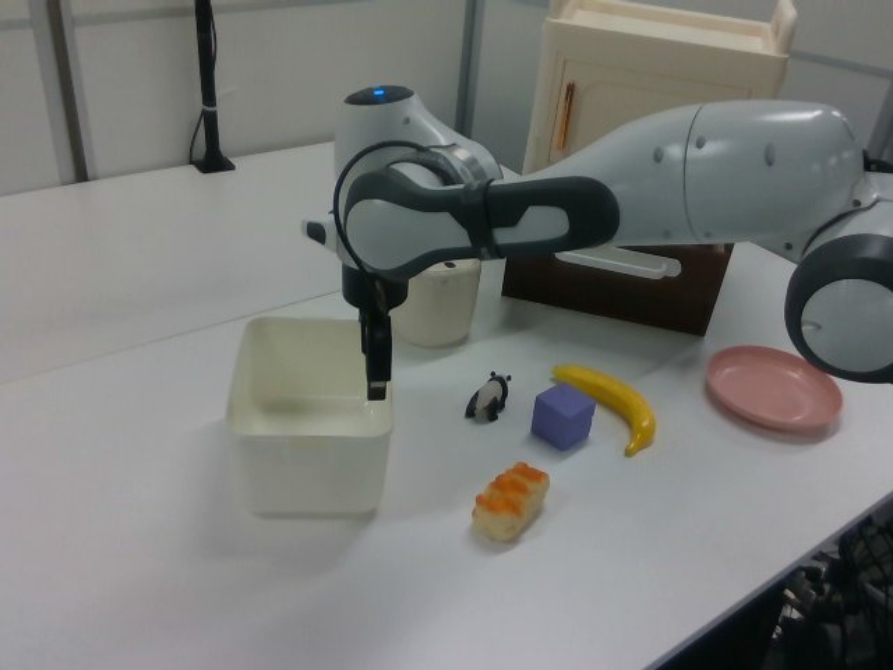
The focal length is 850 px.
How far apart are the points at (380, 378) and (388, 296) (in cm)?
9.2
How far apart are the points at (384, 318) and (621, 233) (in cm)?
34.4
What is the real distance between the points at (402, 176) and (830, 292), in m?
0.362
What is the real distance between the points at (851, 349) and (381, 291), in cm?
49.3
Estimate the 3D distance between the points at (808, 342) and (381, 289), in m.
0.463
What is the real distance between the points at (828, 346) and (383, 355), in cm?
48.0
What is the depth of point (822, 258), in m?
0.577
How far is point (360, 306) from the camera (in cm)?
93.1
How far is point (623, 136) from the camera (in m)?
0.671
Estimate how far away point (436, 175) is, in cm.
76.2
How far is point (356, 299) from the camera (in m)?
0.928
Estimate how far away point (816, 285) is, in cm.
57.1
